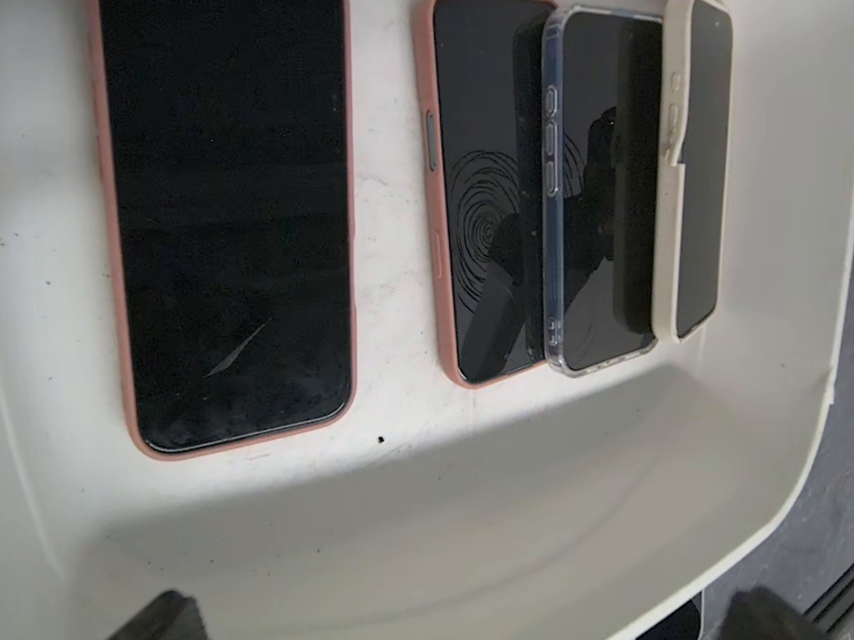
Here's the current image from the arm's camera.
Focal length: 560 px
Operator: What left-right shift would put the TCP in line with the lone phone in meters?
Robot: 0.07 metres left
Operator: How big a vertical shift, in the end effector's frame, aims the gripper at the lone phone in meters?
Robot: 0.04 metres up
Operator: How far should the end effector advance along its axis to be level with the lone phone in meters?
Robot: 0.11 metres
